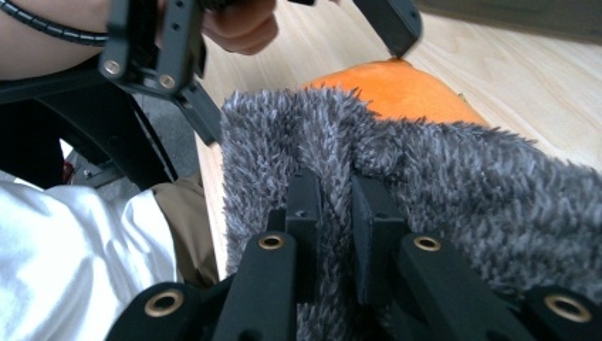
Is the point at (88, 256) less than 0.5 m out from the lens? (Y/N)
Y
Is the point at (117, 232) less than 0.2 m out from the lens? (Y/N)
N
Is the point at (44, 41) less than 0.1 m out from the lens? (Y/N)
N
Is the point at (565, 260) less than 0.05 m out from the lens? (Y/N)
N
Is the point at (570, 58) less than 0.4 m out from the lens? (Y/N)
Y
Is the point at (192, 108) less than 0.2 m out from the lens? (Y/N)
Y
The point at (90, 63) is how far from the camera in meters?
Approximately 0.328 m
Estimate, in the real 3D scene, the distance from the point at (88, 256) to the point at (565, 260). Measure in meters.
Approximately 0.320 m
